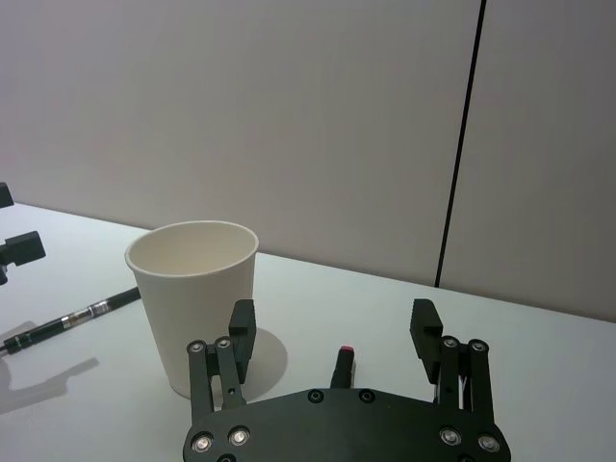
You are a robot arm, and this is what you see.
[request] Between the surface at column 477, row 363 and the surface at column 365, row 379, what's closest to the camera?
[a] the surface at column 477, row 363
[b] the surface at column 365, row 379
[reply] [a]
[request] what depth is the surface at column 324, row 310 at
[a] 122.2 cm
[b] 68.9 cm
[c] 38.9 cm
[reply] [c]
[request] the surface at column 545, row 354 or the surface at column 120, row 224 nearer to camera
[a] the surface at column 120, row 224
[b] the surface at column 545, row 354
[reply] [b]
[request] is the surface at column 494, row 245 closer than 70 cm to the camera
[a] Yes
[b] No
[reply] [a]
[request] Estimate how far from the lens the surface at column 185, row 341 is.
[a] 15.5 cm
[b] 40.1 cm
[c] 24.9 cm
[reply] [c]
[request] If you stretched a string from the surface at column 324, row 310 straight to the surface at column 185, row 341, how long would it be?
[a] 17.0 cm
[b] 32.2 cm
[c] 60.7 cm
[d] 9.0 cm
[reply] [a]
